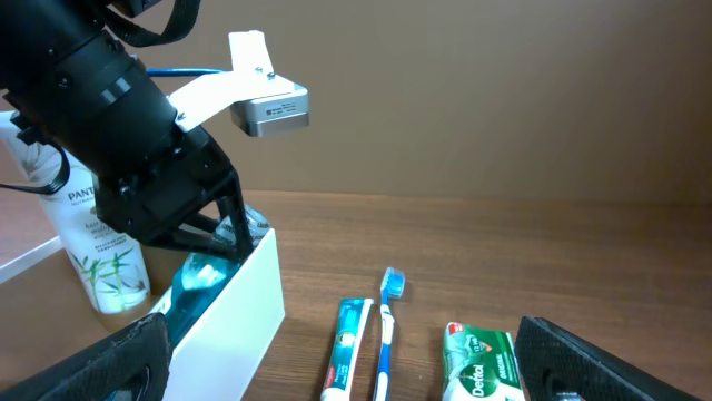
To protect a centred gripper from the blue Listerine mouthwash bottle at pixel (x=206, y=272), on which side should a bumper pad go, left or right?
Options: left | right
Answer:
left
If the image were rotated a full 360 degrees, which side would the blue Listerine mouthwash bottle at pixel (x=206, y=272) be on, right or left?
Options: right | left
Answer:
left
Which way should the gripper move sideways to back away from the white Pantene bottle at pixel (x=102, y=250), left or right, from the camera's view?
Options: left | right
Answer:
right
